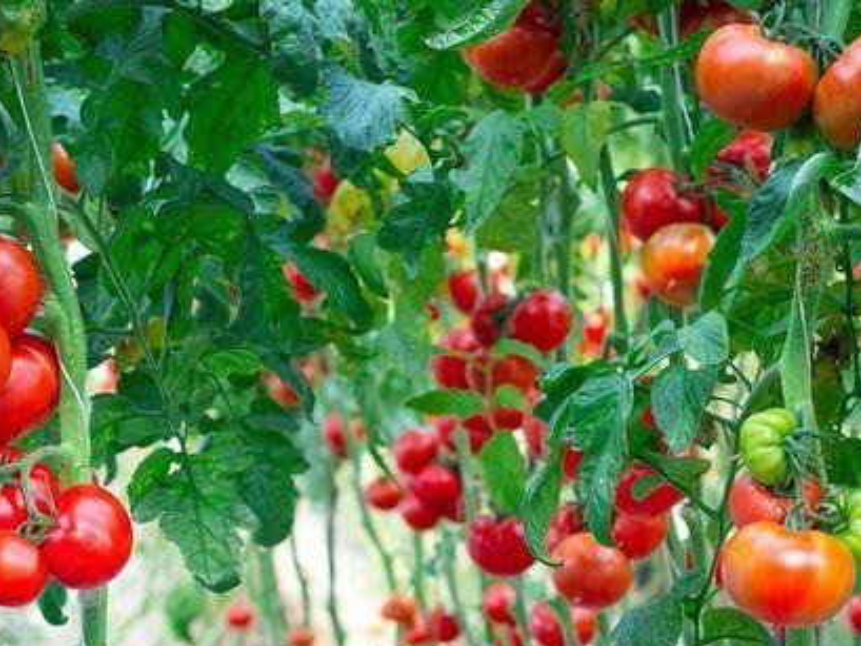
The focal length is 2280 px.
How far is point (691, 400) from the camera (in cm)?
138.5
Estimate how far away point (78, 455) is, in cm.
132.3
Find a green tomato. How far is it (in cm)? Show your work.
Position in the image: (767, 445)
Edge pixels: (765, 482), (771, 409)
Size in pixels = sqrt((771 - 765)^2 + (482 - 409)^2) = 73 px
True size ≈ 4.2 cm
Distance = focal length * true size / size in pixels = 2280 * 4.2 / 73 = 131.2 cm
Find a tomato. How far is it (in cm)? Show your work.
Position in the image: (786, 573)
Edge pixels: (721, 560), (853, 586)
Size in pixels = sqrt((853 - 721)^2 + (586 - 560)^2) = 135 px
True size ≈ 7.6 cm
Distance = focal length * true size / size in pixels = 2280 * 7.6 / 135 = 128.4 cm
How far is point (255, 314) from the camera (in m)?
1.61
